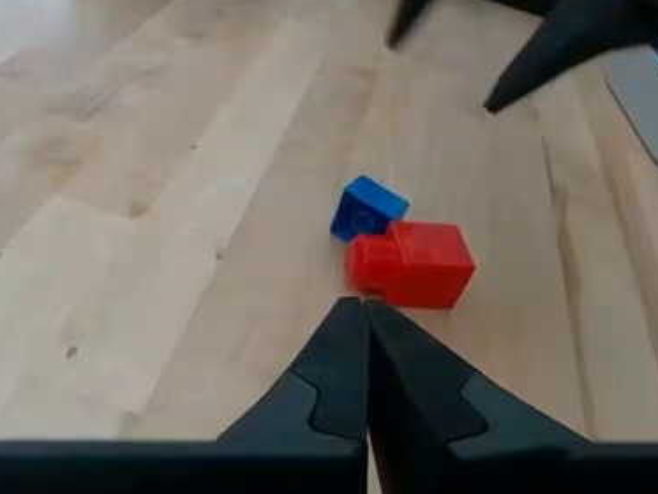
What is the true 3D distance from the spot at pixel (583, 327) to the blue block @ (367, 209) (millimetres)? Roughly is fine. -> approx. 135 millimetres
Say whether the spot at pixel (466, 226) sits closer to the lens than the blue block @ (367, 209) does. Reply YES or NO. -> NO
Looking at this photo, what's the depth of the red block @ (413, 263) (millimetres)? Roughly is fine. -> approx. 272 millimetres
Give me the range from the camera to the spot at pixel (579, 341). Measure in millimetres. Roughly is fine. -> approx. 307 millimetres
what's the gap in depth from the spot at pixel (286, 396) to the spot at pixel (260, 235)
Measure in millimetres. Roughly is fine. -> approx. 235 millimetres
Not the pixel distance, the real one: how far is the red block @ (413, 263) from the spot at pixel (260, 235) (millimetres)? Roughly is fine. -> approx. 83 millimetres
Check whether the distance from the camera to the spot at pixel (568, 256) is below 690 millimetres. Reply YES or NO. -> YES
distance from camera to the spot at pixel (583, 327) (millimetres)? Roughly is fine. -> approx. 316 millimetres
